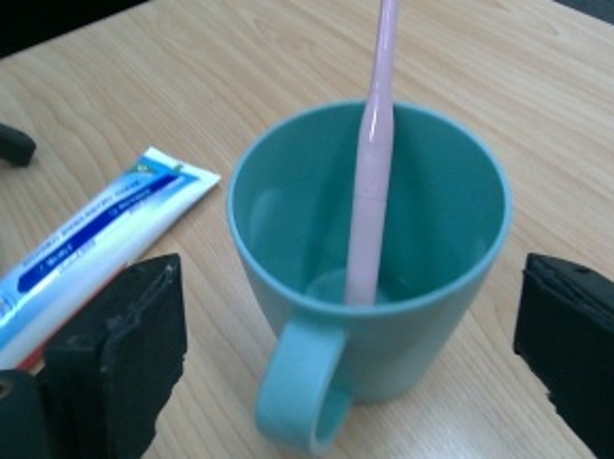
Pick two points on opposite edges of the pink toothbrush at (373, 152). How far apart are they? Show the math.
Real size ≈ 1.2 cm
Edges: (357, 151), (391, 154)
Size in pixels = √((391 − 357)² + (154 − 151)²) = 34 px
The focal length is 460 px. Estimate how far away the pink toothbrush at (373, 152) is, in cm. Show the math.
Distance from the camera = focal length × real size ÷ size in pixels = 460 × 1.2 ÷ 34 = 16.2 cm
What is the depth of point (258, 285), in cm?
13.6
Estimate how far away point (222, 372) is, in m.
0.217
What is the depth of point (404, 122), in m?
0.165
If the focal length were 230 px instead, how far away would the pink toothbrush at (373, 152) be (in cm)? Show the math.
Distance from the camera = focal length × real size ÷ size in pixels = 230 × 1.2 ÷ 34 = 8.1 cm
